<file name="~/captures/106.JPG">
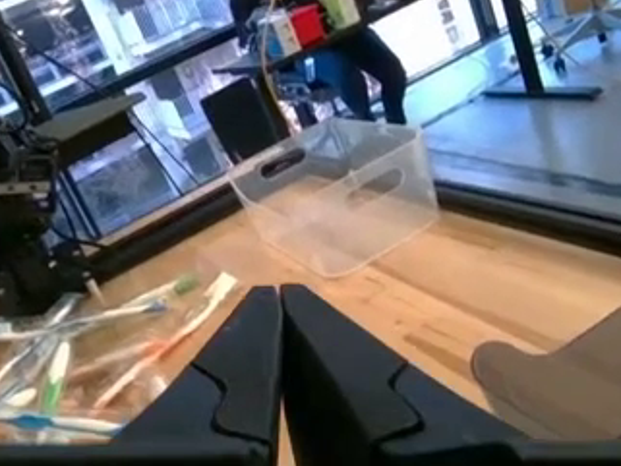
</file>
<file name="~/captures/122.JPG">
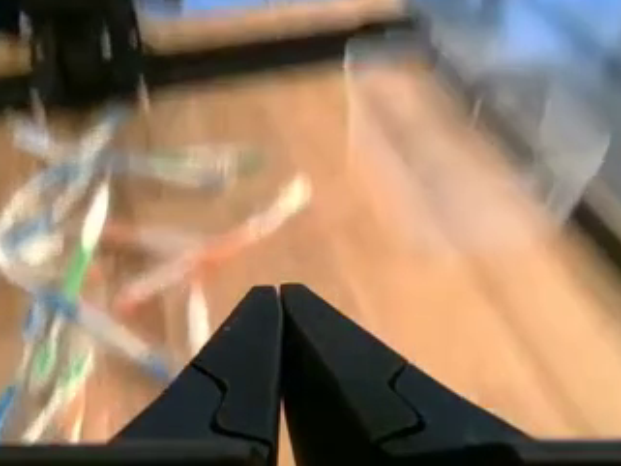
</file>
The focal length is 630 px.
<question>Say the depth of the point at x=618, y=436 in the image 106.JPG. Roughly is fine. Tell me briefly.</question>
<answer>Somewhere near 31 cm.</answer>
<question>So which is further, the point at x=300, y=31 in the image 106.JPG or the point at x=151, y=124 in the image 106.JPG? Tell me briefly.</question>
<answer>The point at x=151, y=124 in the image 106.JPG is more distant.</answer>
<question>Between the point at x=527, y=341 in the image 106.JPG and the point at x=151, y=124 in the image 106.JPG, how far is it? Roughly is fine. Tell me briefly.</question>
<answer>I get 364 cm.</answer>
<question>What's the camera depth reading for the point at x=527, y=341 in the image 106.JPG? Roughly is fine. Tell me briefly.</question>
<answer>That's 39 cm.</answer>
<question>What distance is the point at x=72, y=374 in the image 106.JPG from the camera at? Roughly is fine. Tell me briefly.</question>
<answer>It's 53 cm away.</answer>
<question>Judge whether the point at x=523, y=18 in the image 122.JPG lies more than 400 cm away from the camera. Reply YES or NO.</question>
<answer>NO</answer>
